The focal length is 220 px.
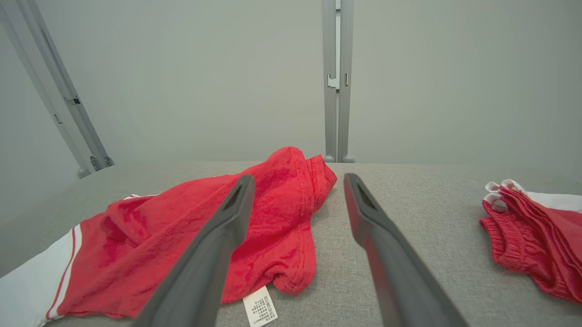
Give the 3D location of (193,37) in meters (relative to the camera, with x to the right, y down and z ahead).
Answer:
(-0.300, -0.383, 0.681)

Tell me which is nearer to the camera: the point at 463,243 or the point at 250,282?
the point at 250,282

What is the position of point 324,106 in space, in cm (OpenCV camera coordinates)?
(10.6, -17.4, 70.5)

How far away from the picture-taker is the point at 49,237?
332 mm

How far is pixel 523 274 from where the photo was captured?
0.21 m

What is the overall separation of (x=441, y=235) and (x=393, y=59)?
0.51m

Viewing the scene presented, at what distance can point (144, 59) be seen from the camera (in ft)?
2.43

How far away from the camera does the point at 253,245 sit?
256 mm

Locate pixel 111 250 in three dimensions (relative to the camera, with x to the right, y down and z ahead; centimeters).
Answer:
(-21.7, 10.7, 26.5)

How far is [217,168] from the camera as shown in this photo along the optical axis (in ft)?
1.60

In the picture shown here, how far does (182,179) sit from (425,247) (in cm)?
42.6

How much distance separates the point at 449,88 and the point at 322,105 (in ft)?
1.16

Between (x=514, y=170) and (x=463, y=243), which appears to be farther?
(x=514, y=170)

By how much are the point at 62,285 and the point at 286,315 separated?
273 millimetres

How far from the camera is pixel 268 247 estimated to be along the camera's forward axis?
0.27 meters

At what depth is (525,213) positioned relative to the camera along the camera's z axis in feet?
0.74

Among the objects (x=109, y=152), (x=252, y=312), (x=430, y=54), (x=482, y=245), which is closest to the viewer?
(x=252, y=312)

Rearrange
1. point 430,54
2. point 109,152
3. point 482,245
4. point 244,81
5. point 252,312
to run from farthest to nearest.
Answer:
point 109,152 > point 244,81 > point 430,54 > point 482,245 > point 252,312

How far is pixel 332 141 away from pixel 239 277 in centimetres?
58.8

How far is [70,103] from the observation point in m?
0.83

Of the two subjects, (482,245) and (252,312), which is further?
(482,245)

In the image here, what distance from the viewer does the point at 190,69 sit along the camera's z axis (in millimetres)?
729

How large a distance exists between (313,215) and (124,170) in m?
0.48
